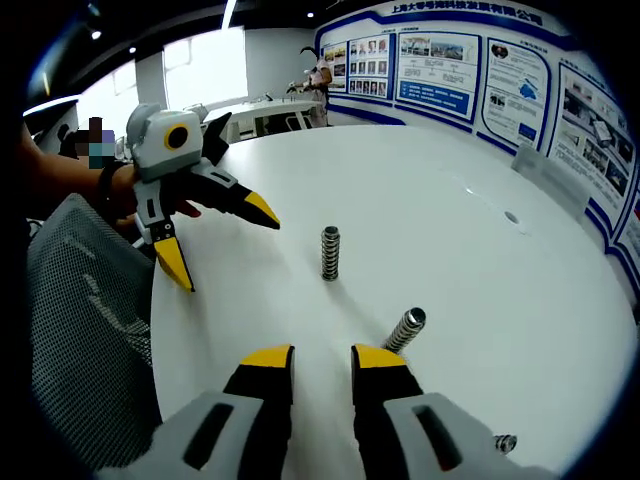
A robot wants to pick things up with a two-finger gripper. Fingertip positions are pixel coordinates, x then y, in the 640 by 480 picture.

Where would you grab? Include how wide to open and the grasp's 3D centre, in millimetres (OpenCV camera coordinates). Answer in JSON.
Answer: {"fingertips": [[303, 258], [357, 256]], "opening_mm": 48, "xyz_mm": [6, 9, 188]}

